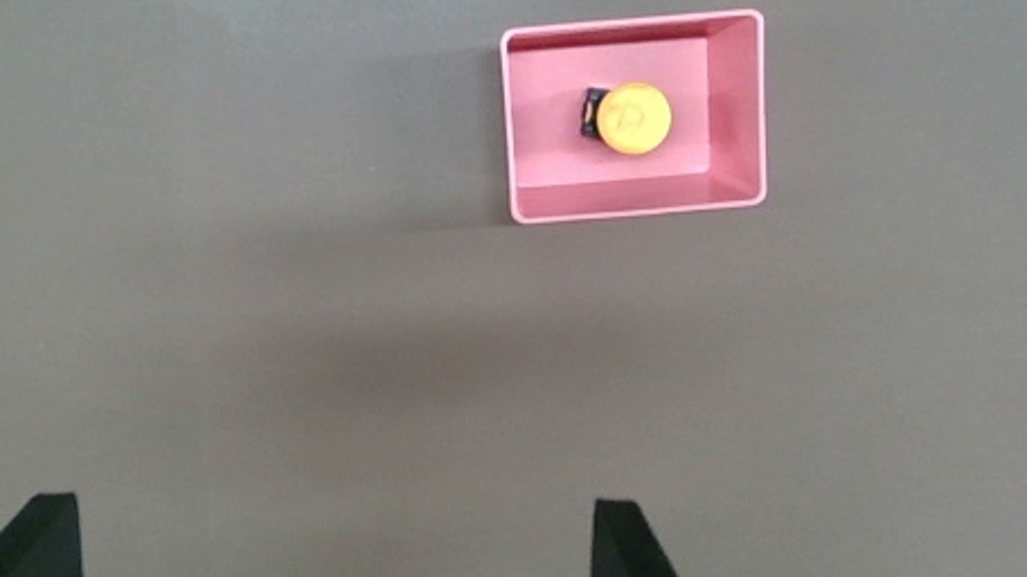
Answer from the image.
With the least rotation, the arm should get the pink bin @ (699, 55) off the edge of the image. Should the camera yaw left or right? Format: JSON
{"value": "left"}
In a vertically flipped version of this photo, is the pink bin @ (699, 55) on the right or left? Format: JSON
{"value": "right"}
